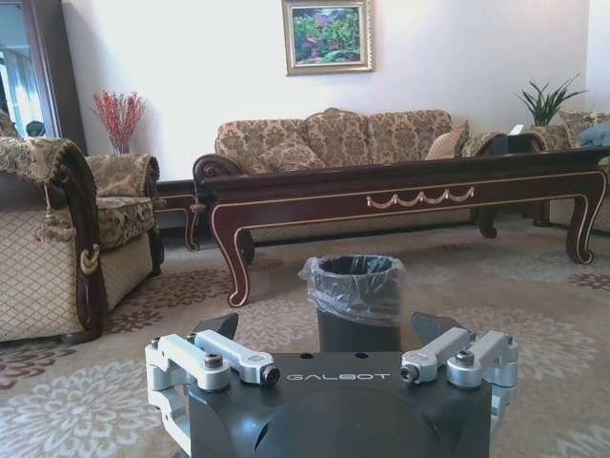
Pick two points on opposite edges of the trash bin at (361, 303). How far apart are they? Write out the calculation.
True span ≈ 20.8 cm
Opposite edges: (315, 303), (402, 303)
Apparent span = 402 − 315 = 87 px
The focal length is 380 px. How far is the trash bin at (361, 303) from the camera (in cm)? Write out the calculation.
Distance = focal length × true span ÷ apparent span = 380 × 20.8 ÷ 87 = 90.9 cm
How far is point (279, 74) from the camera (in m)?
3.356
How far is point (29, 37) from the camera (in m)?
2.710
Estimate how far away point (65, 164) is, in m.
1.135
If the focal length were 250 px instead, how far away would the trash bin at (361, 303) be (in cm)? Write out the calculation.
Distance = focal length × true span ÷ apparent span = 250 × 20.8 ÷ 87 = 59.8 cm
